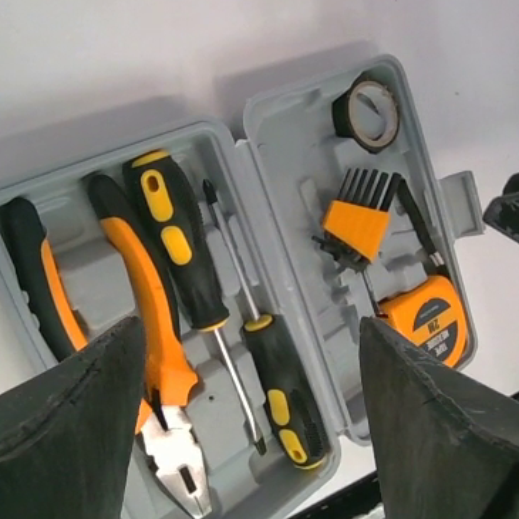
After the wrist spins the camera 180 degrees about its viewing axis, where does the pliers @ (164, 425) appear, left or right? right
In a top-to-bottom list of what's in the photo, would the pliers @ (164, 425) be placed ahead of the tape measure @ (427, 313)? no
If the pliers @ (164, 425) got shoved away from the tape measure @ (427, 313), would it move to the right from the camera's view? no
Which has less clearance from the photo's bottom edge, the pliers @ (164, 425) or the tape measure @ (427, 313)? the pliers
